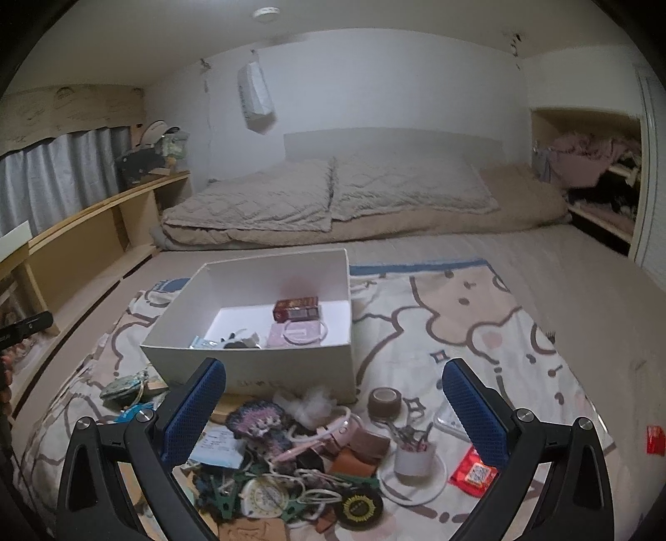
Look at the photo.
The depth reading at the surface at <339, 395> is 313 mm.
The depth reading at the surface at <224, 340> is 459 mm.
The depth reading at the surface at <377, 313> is 490 mm.
